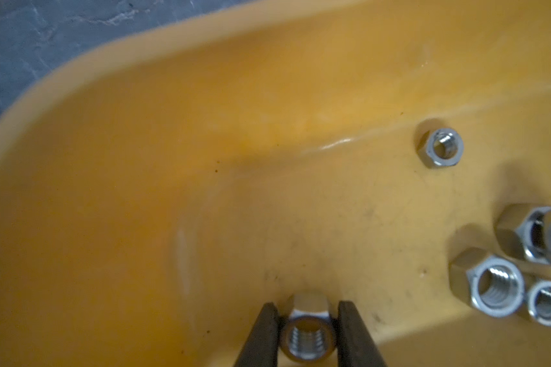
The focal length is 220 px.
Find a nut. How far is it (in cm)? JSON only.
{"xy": [486, 281], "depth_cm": 9.5}
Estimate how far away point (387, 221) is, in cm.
10.3
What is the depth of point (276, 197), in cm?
10.3
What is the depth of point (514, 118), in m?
0.106
